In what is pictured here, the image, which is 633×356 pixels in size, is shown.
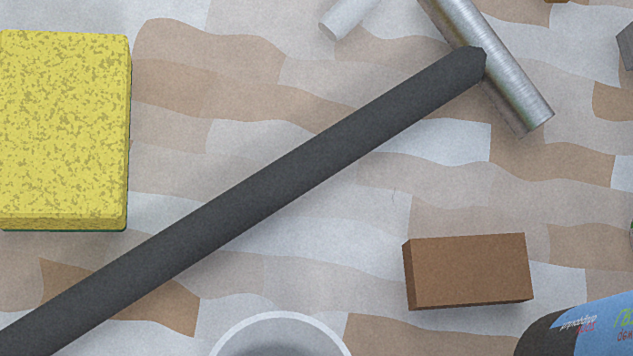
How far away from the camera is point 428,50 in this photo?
1.738ft

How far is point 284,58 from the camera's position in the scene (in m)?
0.514

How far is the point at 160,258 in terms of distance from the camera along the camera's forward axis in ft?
1.465

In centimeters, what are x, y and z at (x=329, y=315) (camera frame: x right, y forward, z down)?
(0.7, 47.7, 7.7)

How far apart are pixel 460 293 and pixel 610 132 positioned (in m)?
0.155

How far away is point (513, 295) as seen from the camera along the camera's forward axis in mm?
475

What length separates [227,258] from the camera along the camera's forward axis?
0.477m

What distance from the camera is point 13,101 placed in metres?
0.445

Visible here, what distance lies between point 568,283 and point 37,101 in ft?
1.046

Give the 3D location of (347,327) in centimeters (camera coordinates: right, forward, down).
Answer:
(1.8, 47.6, 8.4)

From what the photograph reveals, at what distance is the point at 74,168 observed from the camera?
0.440m

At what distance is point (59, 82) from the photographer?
0.451 m

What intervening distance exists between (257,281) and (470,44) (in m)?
0.190

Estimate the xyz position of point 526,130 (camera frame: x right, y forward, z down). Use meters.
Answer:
(0.125, 0.502, -0.028)

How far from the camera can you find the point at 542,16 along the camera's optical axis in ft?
1.799
